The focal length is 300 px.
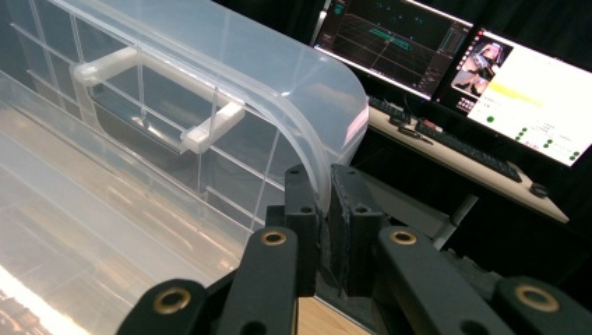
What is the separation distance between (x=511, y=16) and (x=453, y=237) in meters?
1.256

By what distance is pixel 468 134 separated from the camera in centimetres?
142.4

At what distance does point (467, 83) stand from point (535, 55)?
10.11 inches

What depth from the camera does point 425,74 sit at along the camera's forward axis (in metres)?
1.394

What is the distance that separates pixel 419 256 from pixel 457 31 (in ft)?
5.035

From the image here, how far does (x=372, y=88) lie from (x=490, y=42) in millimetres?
519

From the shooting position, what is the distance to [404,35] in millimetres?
1377

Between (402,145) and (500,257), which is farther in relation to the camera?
(500,257)

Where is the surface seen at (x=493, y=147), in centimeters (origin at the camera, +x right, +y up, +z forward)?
(92.8, 9.5, 141.2)

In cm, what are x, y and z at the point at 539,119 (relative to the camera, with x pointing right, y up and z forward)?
(103.5, 20.4, 127.5)

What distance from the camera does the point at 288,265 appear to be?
0.061 metres

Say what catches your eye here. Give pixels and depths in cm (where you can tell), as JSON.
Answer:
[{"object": "keyboard", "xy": [453, 143], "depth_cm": 128.0}, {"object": "lid", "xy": [307, 131]}]

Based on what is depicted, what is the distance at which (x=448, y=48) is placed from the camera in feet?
4.363

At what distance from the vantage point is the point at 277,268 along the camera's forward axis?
0.197 ft

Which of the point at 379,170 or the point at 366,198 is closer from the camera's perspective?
the point at 366,198

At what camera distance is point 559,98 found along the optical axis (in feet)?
4.039

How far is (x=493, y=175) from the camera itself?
1.094 meters

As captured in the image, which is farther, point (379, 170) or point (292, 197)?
point (379, 170)
